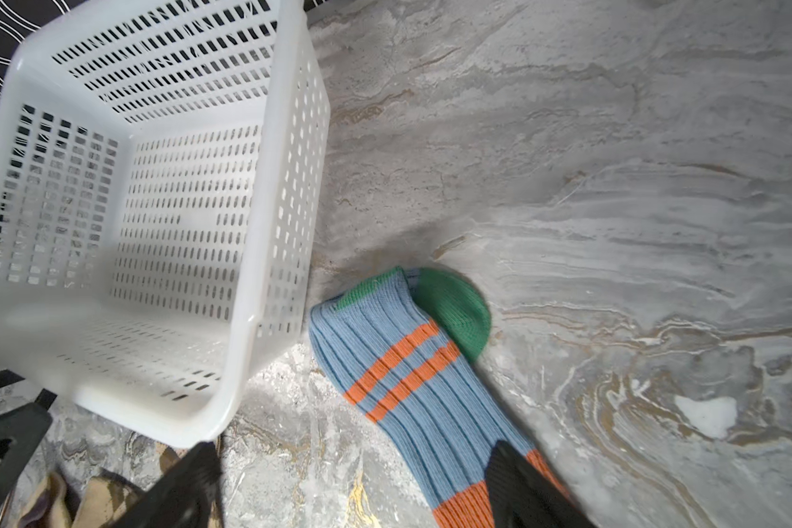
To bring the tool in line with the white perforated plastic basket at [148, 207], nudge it left.
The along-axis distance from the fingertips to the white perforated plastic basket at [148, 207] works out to 27.4 centimetres.
